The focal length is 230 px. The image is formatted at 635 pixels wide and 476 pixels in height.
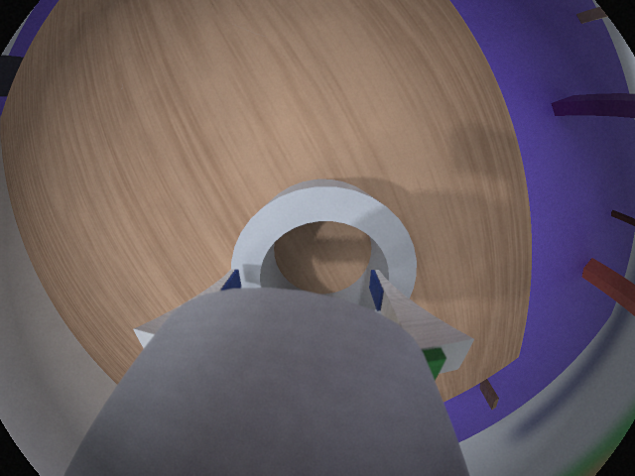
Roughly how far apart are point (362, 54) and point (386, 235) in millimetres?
132

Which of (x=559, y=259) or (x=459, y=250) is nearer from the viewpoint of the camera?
(x=459, y=250)

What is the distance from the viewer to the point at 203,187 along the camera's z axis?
0.157m

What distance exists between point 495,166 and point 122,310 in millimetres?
434

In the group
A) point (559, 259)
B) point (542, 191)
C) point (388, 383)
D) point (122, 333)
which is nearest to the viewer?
point (388, 383)

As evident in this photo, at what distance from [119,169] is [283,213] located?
0.581 ft

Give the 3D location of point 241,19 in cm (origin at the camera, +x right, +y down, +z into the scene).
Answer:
(-5.9, -17.0, 11.1)

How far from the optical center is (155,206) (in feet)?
0.528

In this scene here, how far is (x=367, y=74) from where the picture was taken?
13.0cm

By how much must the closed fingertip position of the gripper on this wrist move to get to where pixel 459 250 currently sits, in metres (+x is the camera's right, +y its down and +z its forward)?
(0.134, -0.011, 0.055)

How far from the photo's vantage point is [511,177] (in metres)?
0.151

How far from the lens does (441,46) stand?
0.384ft

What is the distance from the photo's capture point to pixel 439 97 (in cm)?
13.3

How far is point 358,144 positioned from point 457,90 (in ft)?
0.326

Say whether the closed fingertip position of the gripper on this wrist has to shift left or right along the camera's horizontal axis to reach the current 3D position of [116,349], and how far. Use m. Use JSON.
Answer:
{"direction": "left", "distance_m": 0.317}

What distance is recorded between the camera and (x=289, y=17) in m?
0.113

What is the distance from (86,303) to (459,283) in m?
0.487

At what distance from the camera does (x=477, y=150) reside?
146 millimetres

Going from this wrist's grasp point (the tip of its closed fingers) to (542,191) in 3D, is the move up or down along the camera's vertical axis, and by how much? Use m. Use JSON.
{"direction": "up", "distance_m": 0.292}

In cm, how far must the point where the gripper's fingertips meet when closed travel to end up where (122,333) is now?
30.7

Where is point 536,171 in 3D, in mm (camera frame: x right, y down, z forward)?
(1219, -373, 809)

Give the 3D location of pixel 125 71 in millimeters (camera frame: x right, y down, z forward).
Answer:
(-179, -155, 116)

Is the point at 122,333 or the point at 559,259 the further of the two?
the point at 559,259

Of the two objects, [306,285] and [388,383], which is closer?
[388,383]

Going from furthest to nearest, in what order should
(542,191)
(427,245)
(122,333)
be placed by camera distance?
(542,191), (122,333), (427,245)

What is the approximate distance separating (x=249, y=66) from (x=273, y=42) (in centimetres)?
2.6

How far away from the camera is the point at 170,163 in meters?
0.149
